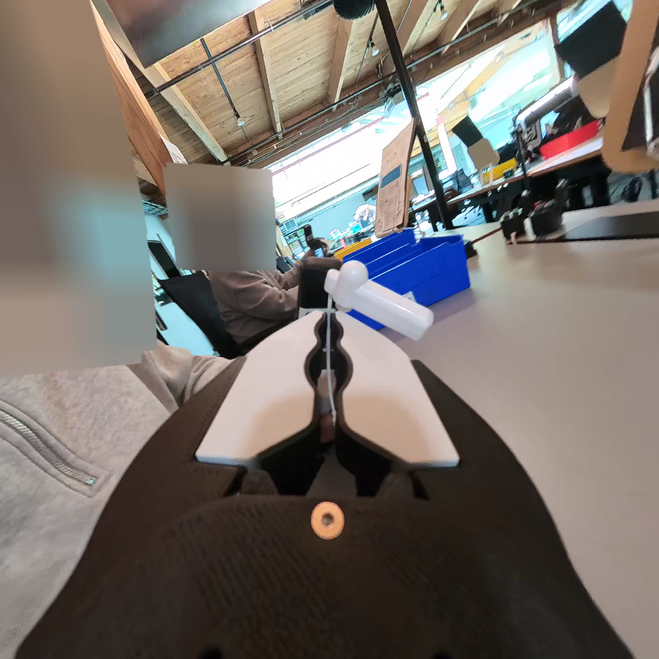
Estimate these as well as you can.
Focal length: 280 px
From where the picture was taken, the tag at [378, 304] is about 113 mm away.
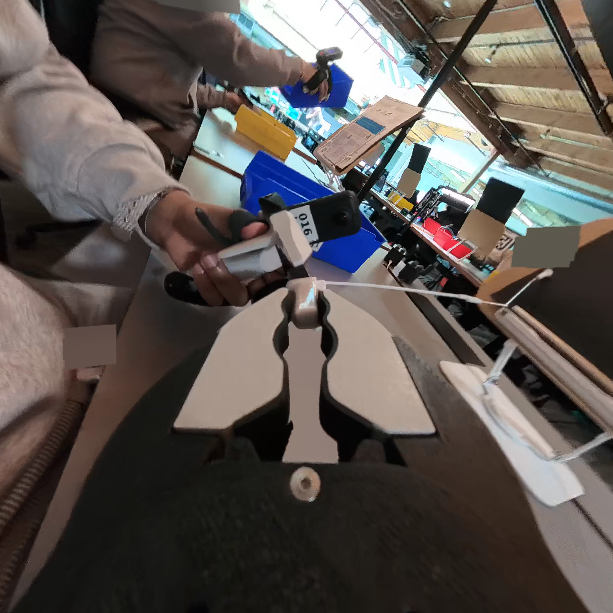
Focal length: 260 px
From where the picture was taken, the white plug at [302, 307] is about 126 mm away.
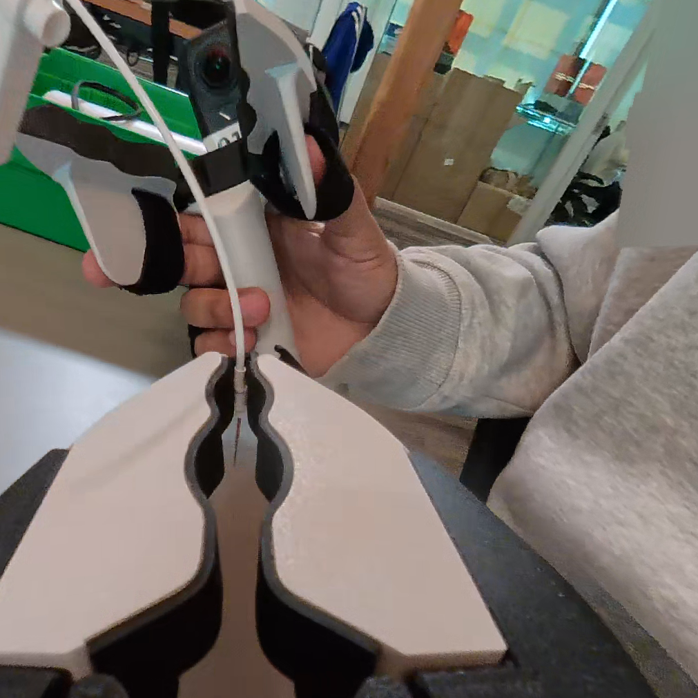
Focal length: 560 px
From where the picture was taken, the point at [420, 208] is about 4721 mm away.
